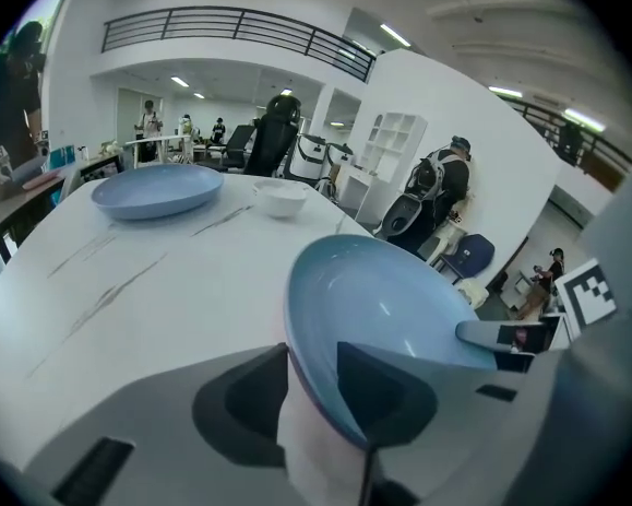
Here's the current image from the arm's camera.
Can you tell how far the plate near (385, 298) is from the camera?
163 mm
